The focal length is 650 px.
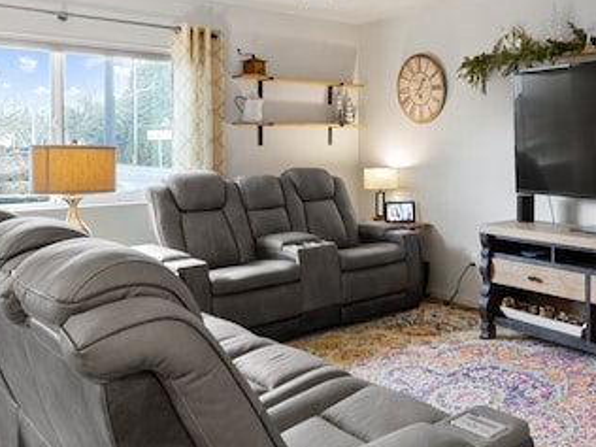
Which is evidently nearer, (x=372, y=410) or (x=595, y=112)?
(x=372, y=410)

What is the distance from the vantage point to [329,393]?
2155mm

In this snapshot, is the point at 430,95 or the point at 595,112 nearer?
the point at 595,112

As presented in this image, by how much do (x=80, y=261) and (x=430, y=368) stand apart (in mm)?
2845

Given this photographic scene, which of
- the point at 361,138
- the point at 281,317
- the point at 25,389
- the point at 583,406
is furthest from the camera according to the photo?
the point at 361,138

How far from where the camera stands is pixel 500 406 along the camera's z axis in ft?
10.5

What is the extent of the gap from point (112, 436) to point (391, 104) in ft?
15.6

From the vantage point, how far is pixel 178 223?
447cm

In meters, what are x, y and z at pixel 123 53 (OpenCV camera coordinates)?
(-1.26, -1.26, 4.91)

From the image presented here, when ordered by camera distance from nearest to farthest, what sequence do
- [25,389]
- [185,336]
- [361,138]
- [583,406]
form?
[185,336] → [25,389] → [583,406] → [361,138]

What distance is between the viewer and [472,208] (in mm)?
4894

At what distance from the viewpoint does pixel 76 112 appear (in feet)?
15.9

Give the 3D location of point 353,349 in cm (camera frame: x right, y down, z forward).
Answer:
(36, 77, 408)

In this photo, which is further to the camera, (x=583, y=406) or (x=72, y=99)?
(x=72, y=99)

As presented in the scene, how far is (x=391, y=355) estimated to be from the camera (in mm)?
3952

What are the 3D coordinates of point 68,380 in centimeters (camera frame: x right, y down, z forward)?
(-41, 28, 130)

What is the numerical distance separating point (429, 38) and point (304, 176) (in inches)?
60.4

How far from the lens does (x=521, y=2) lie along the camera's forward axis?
14.2 ft

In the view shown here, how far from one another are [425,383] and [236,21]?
3.31 m

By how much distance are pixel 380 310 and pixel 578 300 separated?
150 centimetres

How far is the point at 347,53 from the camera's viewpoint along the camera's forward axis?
19.4 feet

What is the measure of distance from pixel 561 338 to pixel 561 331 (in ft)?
0.15

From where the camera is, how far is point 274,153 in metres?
5.60
